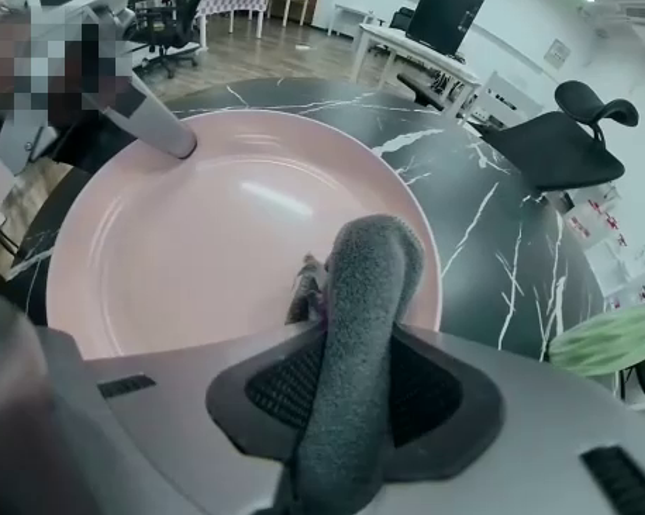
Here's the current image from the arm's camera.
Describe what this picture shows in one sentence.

A gripper with a grey, fuzzy finger is over a large pink plate on a dark marble-patterned table, with desks and chairs in the room behind.

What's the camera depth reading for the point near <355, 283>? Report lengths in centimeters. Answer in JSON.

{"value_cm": 10.0}

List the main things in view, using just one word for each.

plate, table, gripper, chair, desk, monitor, floor, wall

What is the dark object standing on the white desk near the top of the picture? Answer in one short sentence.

It is a black monitor.

